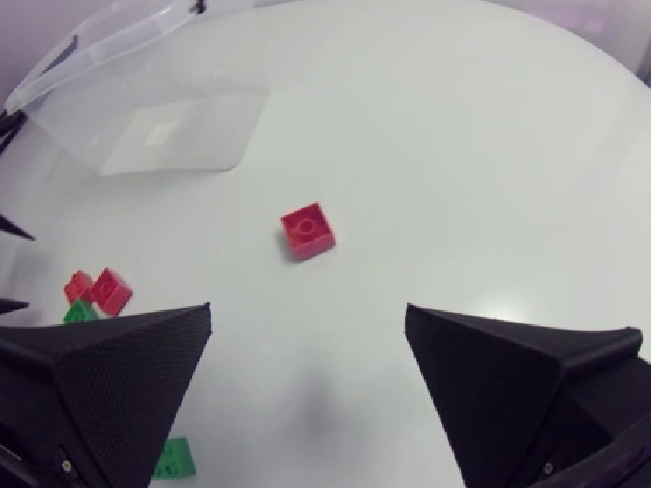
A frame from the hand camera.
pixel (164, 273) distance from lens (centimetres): 26.2
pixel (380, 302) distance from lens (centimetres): 22.3
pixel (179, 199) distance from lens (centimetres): 29.9
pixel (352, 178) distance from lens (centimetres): 27.5
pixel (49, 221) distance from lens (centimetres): 33.5
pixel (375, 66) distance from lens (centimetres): 34.9
